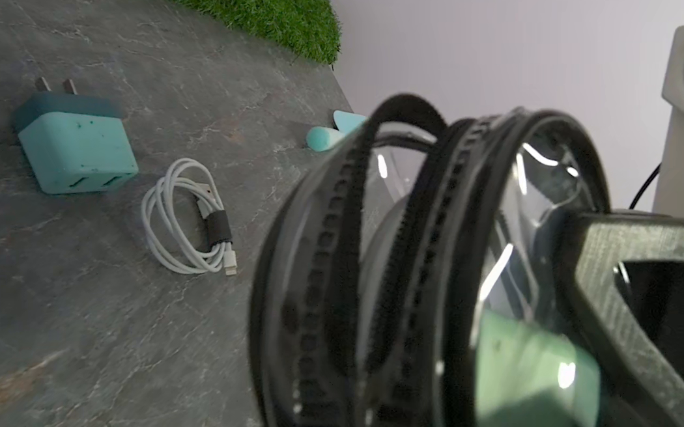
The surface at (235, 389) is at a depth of 30.4 centimetres.
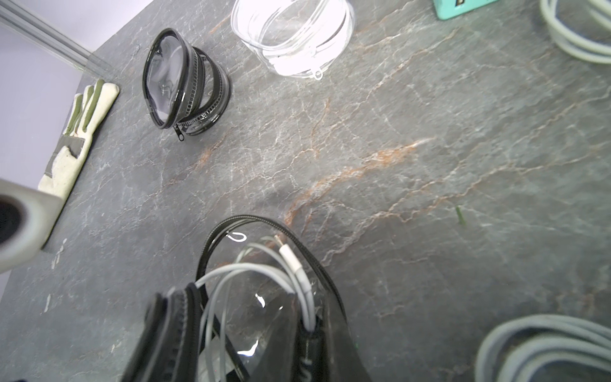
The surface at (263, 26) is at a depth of 21.2 centimetres.
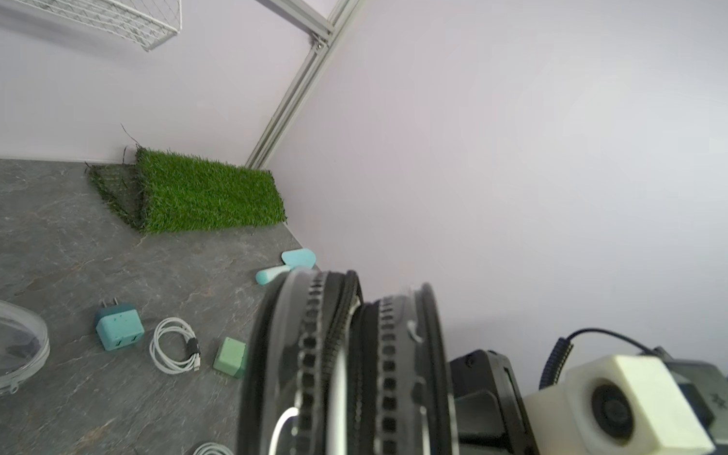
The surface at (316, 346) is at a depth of 6.6 centimetres.
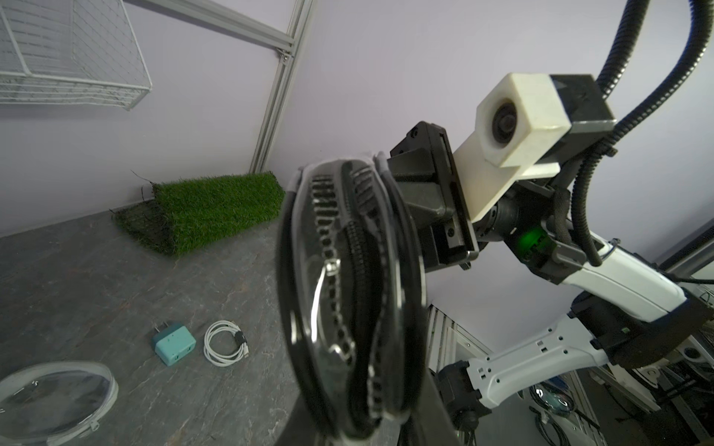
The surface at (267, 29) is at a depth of 60.0 centimetres.
